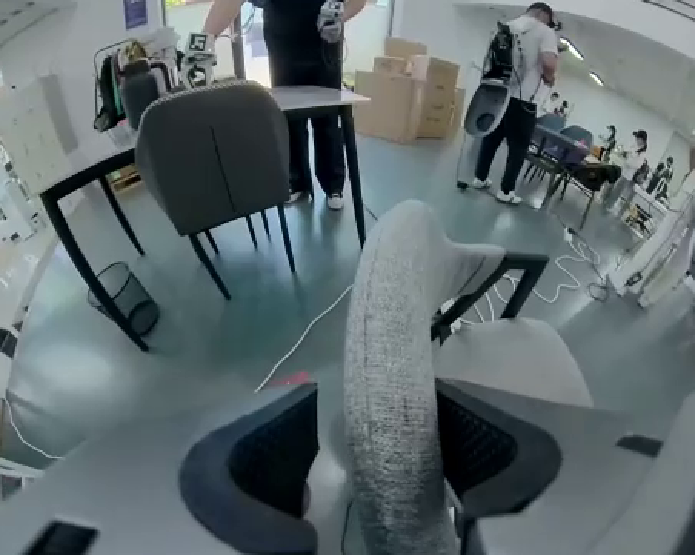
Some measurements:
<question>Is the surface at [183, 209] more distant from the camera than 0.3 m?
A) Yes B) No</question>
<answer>A)</answer>
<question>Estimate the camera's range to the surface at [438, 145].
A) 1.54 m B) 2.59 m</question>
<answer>B)</answer>
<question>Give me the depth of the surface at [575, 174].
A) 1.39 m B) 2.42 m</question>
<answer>A)</answer>
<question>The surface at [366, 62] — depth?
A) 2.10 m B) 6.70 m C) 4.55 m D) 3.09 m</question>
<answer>D)</answer>
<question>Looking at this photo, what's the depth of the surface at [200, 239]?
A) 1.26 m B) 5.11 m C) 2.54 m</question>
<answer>A)</answer>
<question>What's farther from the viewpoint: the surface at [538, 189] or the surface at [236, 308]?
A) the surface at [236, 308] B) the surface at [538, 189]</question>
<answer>B)</answer>
